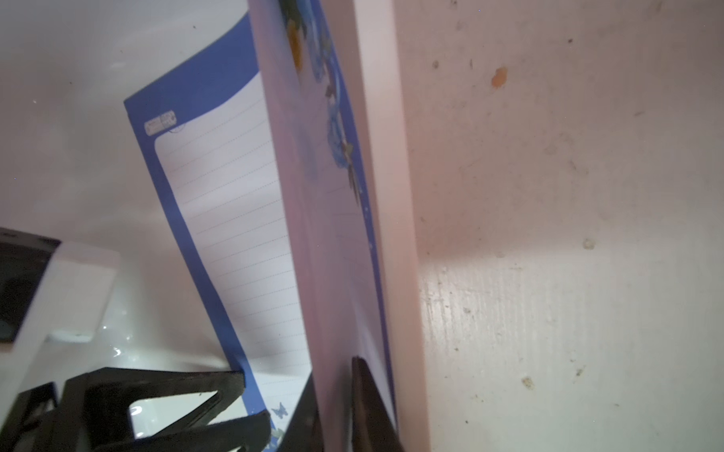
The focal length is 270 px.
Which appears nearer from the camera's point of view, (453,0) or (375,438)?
(375,438)

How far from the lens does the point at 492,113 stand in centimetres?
12.0

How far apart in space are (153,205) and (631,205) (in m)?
0.25

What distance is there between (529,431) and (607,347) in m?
0.06

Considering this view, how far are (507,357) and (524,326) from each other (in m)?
0.02

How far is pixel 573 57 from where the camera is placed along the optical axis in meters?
0.11

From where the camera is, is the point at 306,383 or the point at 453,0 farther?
the point at 453,0

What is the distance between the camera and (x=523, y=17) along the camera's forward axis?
0.364 feet

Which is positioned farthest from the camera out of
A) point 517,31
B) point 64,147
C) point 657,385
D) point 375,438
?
point 64,147

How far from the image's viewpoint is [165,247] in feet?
0.56

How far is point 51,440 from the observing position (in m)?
0.10

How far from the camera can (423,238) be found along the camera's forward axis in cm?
13.8

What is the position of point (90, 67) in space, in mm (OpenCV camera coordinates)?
(-164, -89, 147)

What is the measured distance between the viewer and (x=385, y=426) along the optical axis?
6.4 centimetres

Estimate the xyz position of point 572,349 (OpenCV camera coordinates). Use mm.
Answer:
(100, 55, 136)

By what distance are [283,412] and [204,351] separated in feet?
0.23

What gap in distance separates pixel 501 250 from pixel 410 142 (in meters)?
0.06

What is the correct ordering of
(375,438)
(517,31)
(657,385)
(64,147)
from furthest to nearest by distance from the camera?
(64,147) > (657,385) > (517,31) > (375,438)

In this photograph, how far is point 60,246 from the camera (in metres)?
0.10

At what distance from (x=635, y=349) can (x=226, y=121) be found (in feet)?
0.74

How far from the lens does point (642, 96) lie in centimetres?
11.1

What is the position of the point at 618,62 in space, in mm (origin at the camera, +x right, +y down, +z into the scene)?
(98, -58, 109)

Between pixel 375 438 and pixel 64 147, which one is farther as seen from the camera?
pixel 64 147
